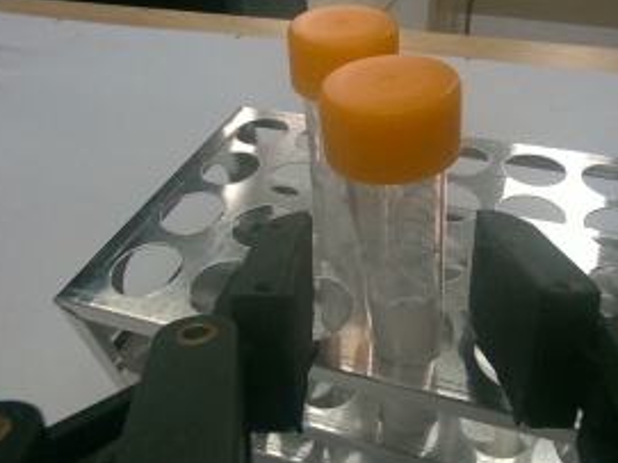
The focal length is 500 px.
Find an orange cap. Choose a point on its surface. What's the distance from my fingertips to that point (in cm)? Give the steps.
Where the fingertips would meet: at (396, 286), depth ≈ 11.2 cm
Orange cap: at (338, 35), depth ≈ 8.6 cm
Ahead = object depth − fingertip depth = 8.6 − 11.2 = -2.6 cm
Right of the fingertips ≈ -1.2 cm
Down from the fingertips ≈ -4.5 cm
Distance = √(ahead² + right² + down²) = √((-2.6)² + (-1.2)² + (-4.5)²) = 5.3 cm
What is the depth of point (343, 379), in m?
0.10
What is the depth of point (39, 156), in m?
0.31
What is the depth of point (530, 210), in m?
0.14
